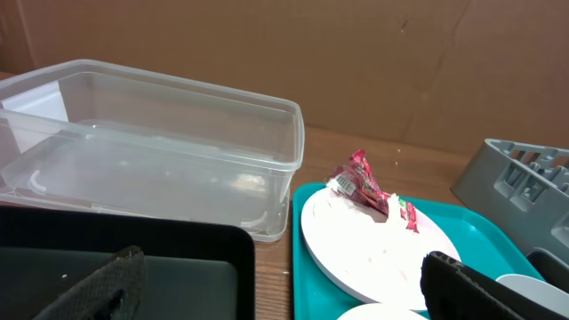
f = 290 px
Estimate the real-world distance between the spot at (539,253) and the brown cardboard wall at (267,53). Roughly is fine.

approx. 20 in

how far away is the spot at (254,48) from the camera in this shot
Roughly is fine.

approx. 21 in

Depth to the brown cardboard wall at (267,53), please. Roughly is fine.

approx. 22 in

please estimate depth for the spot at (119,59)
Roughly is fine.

approx. 22 in

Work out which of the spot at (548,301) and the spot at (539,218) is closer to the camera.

the spot at (548,301)

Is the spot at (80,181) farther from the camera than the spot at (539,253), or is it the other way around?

the spot at (539,253)

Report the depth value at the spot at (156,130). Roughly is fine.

approx. 18 in

